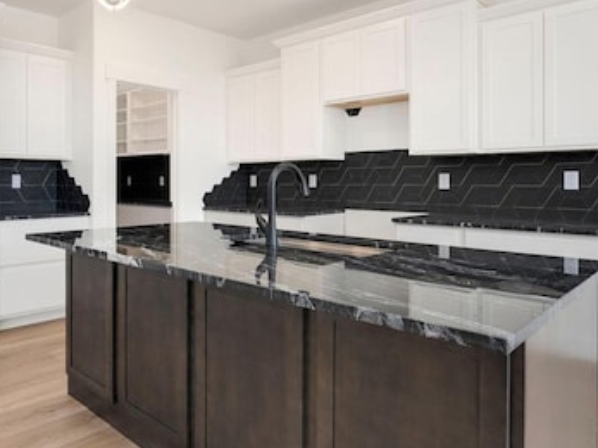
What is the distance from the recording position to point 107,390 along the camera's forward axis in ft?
7.60

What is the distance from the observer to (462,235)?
3.69 metres

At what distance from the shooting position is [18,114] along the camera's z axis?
3.99 meters

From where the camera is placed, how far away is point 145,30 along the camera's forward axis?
4547 millimetres

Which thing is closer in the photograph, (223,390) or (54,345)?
(223,390)

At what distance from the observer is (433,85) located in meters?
4.04

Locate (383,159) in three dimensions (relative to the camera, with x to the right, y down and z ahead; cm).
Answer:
(71, -59, 482)

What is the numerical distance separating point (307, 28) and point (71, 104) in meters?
2.49

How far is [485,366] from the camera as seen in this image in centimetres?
125

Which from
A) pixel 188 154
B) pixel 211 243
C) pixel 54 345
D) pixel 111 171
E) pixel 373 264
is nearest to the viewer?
pixel 373 264

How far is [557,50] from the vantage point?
11.7ft

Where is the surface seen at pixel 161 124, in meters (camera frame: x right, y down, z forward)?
(-1.82, -1.30, 6.41)

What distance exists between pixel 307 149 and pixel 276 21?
4.67 ft

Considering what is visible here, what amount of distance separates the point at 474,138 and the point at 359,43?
1233 millimetres

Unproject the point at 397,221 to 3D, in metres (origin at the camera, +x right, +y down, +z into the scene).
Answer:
(0.68, -0.03, 3.97)

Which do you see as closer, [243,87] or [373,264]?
[373,264]

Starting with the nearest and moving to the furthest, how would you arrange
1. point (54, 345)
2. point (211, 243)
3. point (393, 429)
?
point (393, 429), point (211, 243), point (54, 345)

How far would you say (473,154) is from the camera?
415cm

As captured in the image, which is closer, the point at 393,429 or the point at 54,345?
the point at 393,429

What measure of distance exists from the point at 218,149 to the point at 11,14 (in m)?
2.41

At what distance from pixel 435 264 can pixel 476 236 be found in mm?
1948

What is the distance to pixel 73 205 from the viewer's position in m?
4.52

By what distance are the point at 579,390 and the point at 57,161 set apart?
14.3 ft
